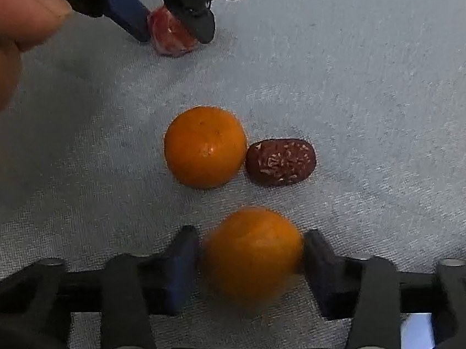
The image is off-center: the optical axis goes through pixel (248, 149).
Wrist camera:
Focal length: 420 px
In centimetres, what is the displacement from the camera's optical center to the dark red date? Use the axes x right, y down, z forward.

(1.3, 1.0, 18.7)

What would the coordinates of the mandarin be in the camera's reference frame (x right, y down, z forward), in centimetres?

(0.1, 3.7, 12.8)

